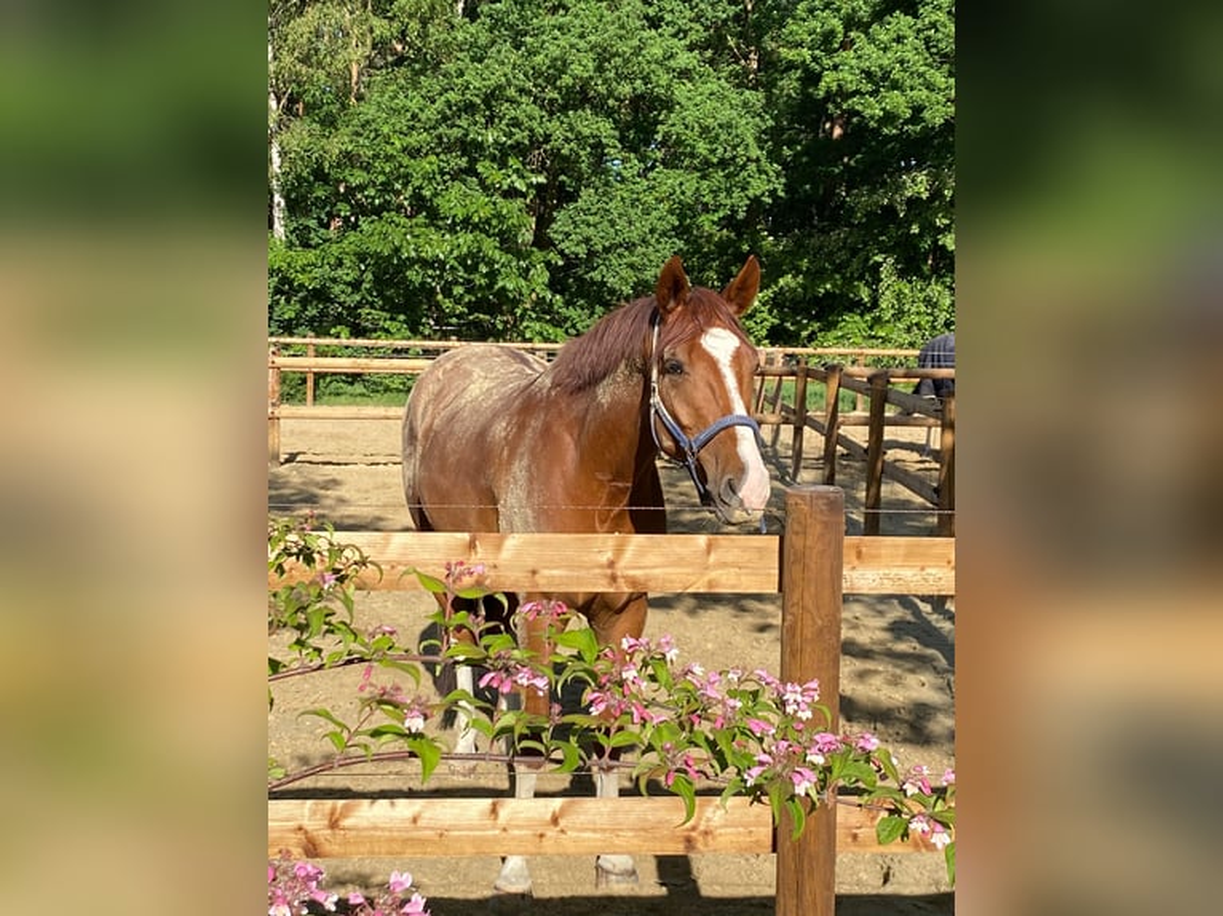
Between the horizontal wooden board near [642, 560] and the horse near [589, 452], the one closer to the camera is the horizontal wooden board.
